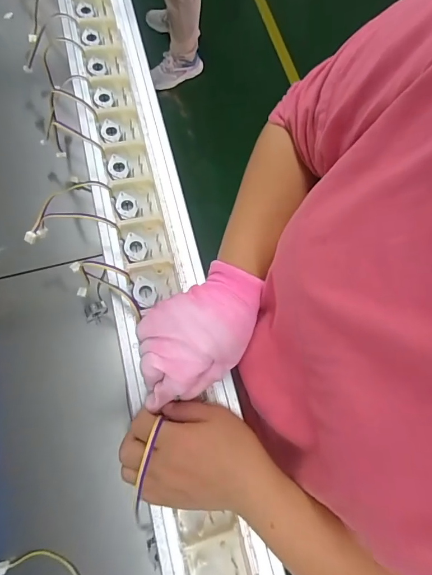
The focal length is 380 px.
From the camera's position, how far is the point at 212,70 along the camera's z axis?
4.905ft

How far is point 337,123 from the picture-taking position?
0.839 ft

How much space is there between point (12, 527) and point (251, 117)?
152.4cm

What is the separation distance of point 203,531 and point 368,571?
0.416 ft

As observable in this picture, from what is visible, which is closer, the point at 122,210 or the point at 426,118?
the point at 426,118

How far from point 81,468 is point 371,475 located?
0.525 metres

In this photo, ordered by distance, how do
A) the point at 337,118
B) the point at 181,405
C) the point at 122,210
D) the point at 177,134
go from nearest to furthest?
the point at 337,118 < the point at 181,405 < the point at 122,210 < the point at 177,134

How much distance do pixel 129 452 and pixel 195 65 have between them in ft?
5.504

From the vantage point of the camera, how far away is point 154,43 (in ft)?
5.248

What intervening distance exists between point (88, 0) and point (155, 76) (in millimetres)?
1186

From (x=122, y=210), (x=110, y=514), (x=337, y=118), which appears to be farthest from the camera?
(x=110, y=514)

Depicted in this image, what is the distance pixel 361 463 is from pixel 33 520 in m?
0.492

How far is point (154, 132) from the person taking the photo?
1.476 feet

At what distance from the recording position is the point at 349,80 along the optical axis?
247 millimetres

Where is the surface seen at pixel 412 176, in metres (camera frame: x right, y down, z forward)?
(0.103, -0.060, 0.200)

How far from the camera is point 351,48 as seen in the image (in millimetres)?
262

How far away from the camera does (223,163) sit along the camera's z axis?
156.1 cm

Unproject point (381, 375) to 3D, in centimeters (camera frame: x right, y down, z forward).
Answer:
(9.1, 4.8, 21.8)

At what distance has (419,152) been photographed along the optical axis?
196 mm

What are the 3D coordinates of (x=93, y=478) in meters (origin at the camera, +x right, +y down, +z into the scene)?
(-0.196, 0.300, 0.614)

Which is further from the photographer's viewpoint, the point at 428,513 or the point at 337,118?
the point at 337,118

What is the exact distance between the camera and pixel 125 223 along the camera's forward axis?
0.396m

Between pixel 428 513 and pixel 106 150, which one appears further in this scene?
pixel 106 150
